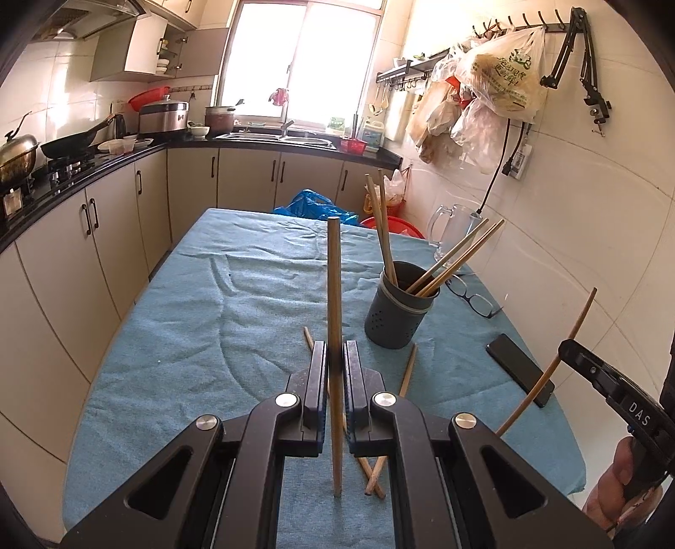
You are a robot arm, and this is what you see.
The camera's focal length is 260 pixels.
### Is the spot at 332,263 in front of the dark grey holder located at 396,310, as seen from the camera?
yes

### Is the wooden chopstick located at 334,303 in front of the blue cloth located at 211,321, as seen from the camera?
yes

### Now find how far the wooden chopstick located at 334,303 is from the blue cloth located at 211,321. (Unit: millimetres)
Roughly 273 millimetres in a straight line.

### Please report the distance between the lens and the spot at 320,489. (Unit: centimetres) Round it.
18 centimetres.

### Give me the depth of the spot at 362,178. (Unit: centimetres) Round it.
It's about 146 centimetres away.

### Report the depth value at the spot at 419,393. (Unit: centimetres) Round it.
I'd say 30 centimetres.

